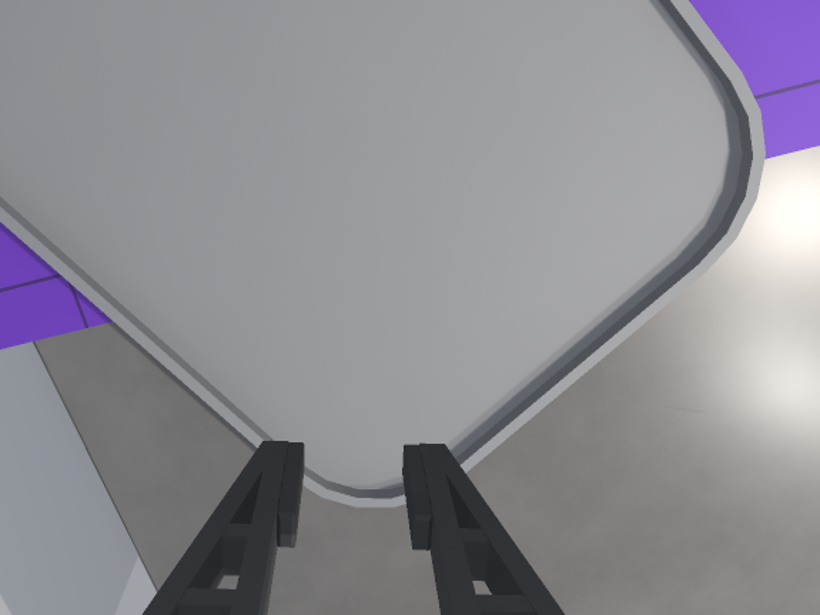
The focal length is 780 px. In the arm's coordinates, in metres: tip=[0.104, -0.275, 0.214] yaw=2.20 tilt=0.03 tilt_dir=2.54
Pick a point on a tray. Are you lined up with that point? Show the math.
Tray: at (352, 194)
Where the gripper would land: (336, 213)
Offset right in the image ≈ 0.007 m
Offset up in the image ≈ 0.008 m
Image right, in the arm's axes = (cos(yaw), sin(yaw)) = (cos(2.20), sin(2.20)) = (-0.589, 0.808)
Image up, in the arm's axes = (-sin(yaw), cos(yaw)) = (-0.808, -0.589)
Move = offset right * image right + offset up * image up = 0.007 * (-0.589, 0.808) + 0.008 * (-0.808, -0.589) = (-0.011, 0.001) m
Target = tip + move = (0.104, -0.275) + (-0.011, 0.001) = (0.093, -0.274) m
Length of the move = sqrt((-0.011)^2 + 0.001^2) = 0.011 m
Lined up (within 0.02 m)? 0.011 < 0.02, so yes
